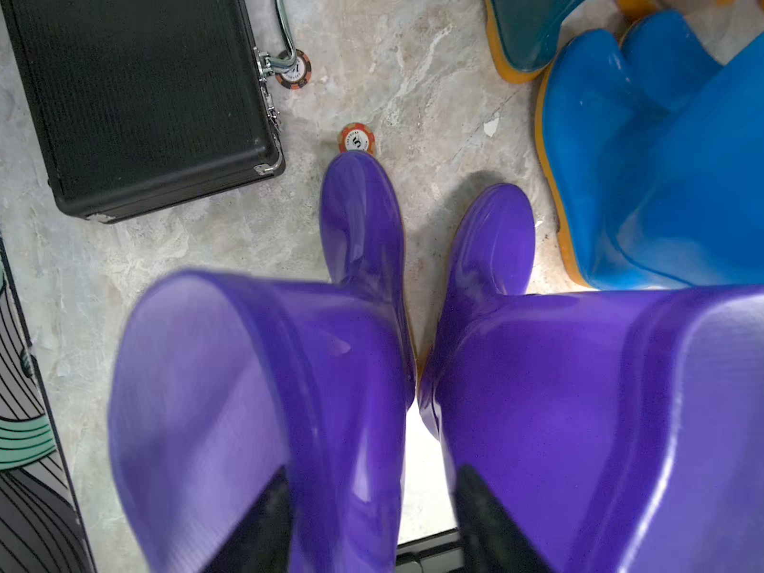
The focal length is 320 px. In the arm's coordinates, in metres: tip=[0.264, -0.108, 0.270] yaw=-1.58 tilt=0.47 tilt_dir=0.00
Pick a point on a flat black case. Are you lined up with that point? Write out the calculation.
Flat black case: pixel (146, 100)
Spot straight below the gripper: (376, 340)
Offset right in the picture ≈ -0.209 m
Offset up in the picture ≈ 0.217 m
Picture right, in the arm's axes = (cos(yaw), sin(yaw)) = (cos(-1.58), sin(-1.58)) = (-0.009, -1.000)
Picture up, in the arm's axes = (-sin(yaw), cos(yaw)) = (1.000, -0.009)
Move = offset right × picture right + offset up × picture up = -0.209 × (-0.009, -1.000) + 0.217 × (1.000, -0.009) = (0.219, 0.207) m
Goal = tip + move = (0.264, -0.108) + (0.219, 0.207) = (0.483, 0.099) m
Length of the move = √(0.219² + 0.207²) = 0.301 m
Lined up (within 0.02 m)? 0.301 ≥ 0.02, so no
